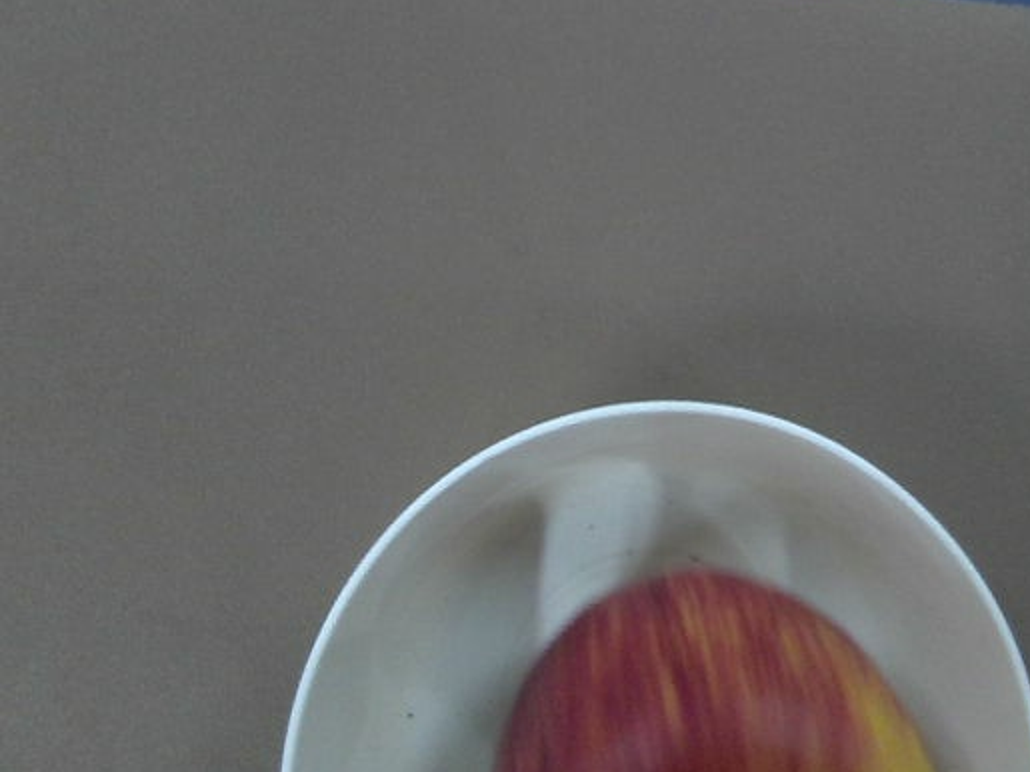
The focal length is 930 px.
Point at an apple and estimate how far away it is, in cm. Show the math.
Position in the image: (701, 675)
Opposite edges: (529, 674), (881, 674)
Size in the image = 881 - 529 = 352 px
Physical size ≈ 5.8 cm
Distance = focal length * physical size / size in the image = 930 * 5.8 / 352 = 15.3 cm
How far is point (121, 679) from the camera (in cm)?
18.5
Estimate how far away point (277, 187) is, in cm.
19.7
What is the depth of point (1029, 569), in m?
0.199
